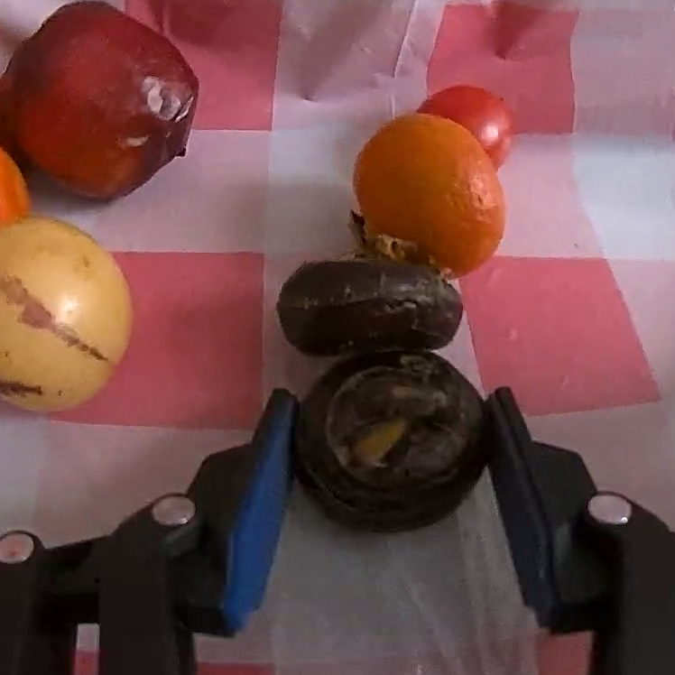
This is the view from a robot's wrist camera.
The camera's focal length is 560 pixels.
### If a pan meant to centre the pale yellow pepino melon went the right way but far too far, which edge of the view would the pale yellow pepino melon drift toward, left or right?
Right.

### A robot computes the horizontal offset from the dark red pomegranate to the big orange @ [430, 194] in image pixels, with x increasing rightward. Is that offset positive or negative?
Positive.

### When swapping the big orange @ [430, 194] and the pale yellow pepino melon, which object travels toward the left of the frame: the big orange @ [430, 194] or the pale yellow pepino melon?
The big orange.

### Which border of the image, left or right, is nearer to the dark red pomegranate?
Left.

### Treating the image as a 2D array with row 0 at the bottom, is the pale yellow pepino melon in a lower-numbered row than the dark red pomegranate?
Yes.

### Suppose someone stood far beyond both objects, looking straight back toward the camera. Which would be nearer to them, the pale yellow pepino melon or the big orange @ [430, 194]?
The big orange.

